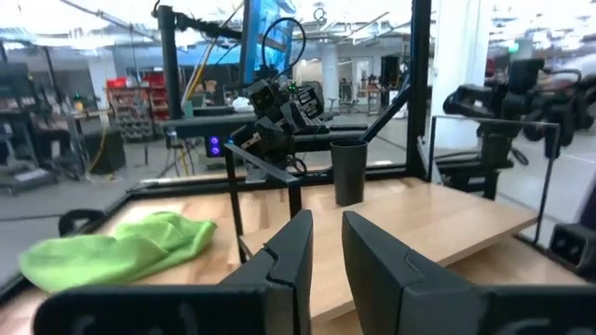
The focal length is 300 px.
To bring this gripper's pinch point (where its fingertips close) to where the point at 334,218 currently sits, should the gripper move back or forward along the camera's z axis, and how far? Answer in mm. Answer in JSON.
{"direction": "forward", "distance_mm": 362}

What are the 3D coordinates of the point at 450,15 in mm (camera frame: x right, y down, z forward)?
(1640, -1703, 3273)

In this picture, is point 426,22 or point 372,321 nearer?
point 372,321

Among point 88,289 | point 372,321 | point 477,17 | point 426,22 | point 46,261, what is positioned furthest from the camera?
point 477,17

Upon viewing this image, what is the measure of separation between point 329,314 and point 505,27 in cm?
458.1

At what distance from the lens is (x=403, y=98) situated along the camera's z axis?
0.783 metres

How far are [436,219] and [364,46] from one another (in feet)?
13.386

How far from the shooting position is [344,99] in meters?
4.234

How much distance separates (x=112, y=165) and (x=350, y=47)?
3.444 metres

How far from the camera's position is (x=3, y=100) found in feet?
11.577

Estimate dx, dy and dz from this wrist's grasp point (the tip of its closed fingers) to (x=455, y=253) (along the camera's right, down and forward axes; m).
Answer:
(0.178, 0.082, 0.253)

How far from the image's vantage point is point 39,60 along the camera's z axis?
3.790 m

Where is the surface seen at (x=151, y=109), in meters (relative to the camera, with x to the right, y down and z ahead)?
(-2.176, -0.893, 4.370)

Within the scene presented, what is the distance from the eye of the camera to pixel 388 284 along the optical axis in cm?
6.4

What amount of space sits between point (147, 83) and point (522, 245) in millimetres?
4791

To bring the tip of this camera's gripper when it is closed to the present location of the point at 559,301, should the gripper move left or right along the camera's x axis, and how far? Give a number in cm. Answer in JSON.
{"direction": "right", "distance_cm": 2.0}

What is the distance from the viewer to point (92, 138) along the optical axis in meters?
3.680

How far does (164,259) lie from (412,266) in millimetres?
522

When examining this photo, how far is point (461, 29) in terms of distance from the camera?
3.278 meters

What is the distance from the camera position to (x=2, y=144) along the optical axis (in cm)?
354.7

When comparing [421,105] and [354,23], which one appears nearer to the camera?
[421,105]

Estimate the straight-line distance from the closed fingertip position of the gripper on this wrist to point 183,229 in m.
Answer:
0.526

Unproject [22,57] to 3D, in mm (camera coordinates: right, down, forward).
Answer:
(-3438, -1403, 3697)

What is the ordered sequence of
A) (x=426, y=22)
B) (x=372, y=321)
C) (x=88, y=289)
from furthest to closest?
(x=426, y=22) → (x=372, y=321) → (x=88, y=289)

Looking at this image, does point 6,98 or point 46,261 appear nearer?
point 46,261

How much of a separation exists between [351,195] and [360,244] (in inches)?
23.15

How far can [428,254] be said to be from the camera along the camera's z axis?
1.190 ft
